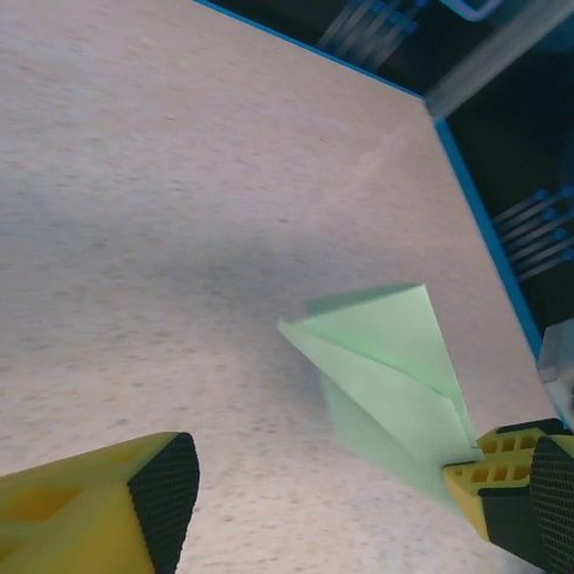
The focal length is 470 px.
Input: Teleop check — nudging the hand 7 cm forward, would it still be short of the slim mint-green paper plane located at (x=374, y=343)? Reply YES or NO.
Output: YES
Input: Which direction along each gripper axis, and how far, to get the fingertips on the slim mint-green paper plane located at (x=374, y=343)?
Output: 0.5 cm to the right, 6.7 cm down, 13.9 cm forward
